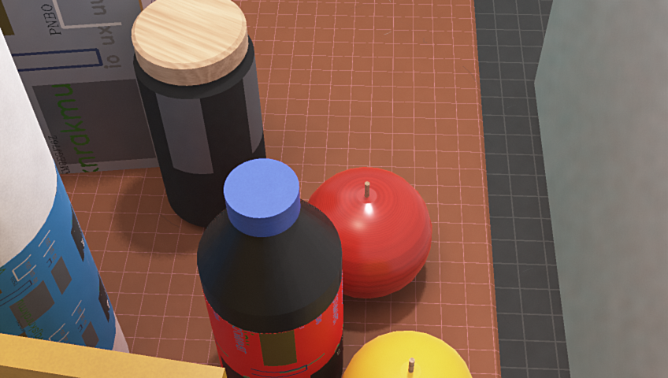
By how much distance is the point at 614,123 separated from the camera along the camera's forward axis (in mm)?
988

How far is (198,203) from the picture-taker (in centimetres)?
51.1

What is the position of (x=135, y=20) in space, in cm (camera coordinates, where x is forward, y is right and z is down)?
(45.2, -9.9, -8.4)

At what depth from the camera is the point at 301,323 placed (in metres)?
0.390

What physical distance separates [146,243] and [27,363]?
0.292 metres

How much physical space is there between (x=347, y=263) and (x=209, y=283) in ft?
0.319

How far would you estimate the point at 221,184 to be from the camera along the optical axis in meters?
0.498

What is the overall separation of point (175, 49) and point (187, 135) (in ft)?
0.160

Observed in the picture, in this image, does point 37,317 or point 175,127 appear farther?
point 175,127

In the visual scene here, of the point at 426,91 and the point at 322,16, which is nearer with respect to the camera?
the point at 426,91

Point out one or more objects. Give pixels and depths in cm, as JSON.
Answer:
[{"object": "bottle", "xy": [272, 278], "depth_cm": 37.2}]

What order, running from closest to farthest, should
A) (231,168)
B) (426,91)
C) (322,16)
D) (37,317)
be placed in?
(37,317)
(231,168)
(426,91)
(322,16)

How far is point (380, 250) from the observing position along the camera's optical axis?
0.458 metres

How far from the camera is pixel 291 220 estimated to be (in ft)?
1.191

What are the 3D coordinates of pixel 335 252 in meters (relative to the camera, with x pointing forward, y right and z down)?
(0.393, 0.001, 0.027)

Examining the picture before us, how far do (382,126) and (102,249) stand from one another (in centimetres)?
19.1

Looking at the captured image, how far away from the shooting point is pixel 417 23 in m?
0.643

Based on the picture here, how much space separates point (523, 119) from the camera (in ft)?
4.700
